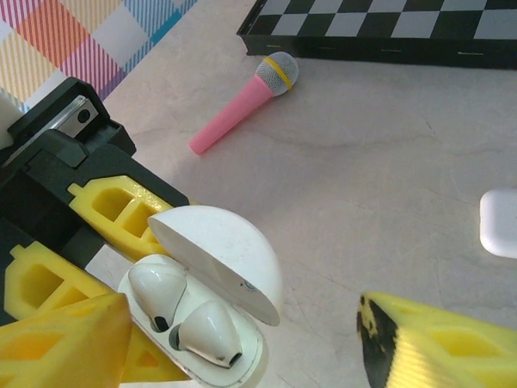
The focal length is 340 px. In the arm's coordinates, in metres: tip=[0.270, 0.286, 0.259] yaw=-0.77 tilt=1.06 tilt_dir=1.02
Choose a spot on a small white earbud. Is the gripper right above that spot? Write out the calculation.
Small white earbud: pixel (208, 334)
Where the gripper would land: (243, 310)
Offset right in the image ≈ -0.004 m
Offset up in the image ≈ -0.008 m
Image right, in the arm's axes = (cos(yaw), sin(yaw)) = (cos(-0.77), sin(-0.77)) = (0.718, -0.696)
Image up, in the arm's axes = (-sin(yaw), cos(yaw)) = (0.696, 0.718)
Move = offset right × image right + offset up × image up = -0.004 × (0.718, -0.696) + (-0.008) × (0.696, 0.718) = (-0.008, -0.003) m
New position = tip + move = (0.270, 0.286) + (-0.008, -0.003) = (0.262, 0.283) m
Length of the move = √((-0.008)² + (-0.003)²) = 0.009 m
Lined up (within 0.02 m)? 0.009 < 0.02, so yes
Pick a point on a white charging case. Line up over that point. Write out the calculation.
White charging case: pixel (229, 261)
Where the gripper would land: (243, 310)
Offset right in the image ≈ 0.004 m
Offset up in the image ≈ 0.008 m
Image right, in the arm's axes = (cos(yaw), sin(yaw)) = (cos(-0.77), sin(-0.77)) = (0.718, -0.696)
Image up, in the arm's axes = (-sin(yaw), cos(yaw)) = (0.696, 0.718)
Move = offset right × image right + offset up × image up = 0.004 × (0.718, -0.696) + 0.008 × (0.696, 0.718) = (0.008, 0.003) m
New position = tip + move = (0.270, 0.286) + (0.008, 0.003) = (0.278, 0.289) m
Length of the move = √(0.008² + 0.003²) = 0.009 m
Lined up before the move (within 0.02 m)? 0.009 < 0.02, so yes
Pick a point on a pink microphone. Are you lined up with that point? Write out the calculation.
Pink microphone: pixel (274, 77)
Where the gripper would land: (243, 310)
Offset right in the image ≈ -0.030 m, ignoring height (the point only appears right of the landing spot because of the viewpoint)
Offset up in the image ≈ 0.318 m
Image right, in the arm's axes = (cos(yaw), sin(yaw)) = (cos(-0.77), sin(-0.77)) = (0.718, -0.696)
Image up, in the arm's axes = (-sin(yaw), cos(yaw)) = (0.696, 0.718)
Move = offset right × image right + offset up × image up = -0.030 × (0.718, -0.696) + 0.318 × (0.696, 0.718) = (0.200, 0.249) m
New position = tip + move = (0.270, 0.286) + (0.200, 0.249) = (0.470, 0.535) m
Length of the move = √(0.200² + 0.249²) = 0.319 m
Lined up (within 0.02 m)? 0.319 ≥ 0.02, so no
